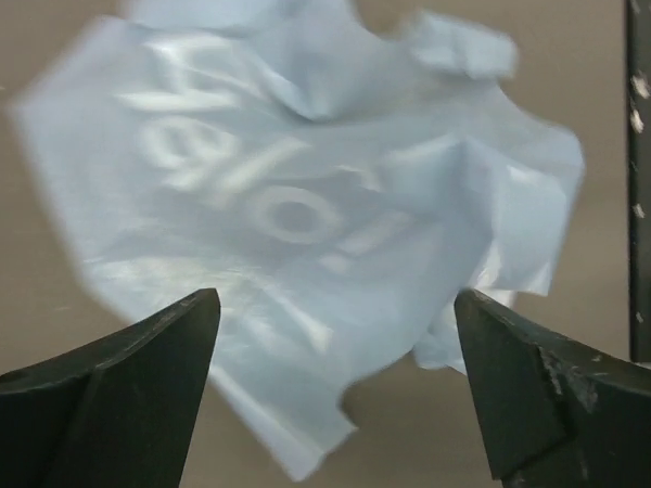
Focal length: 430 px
[INFO] the surface at 537,487 → the surface at 303,193 length (millimetres): 203
[INFO] deeper object, the surface at 633,98 vs the surface at 284,373: surface at 284,373
[INFO] nearer the camera, the surface at 303,193 or the surface at 537,487: surface at 537,487
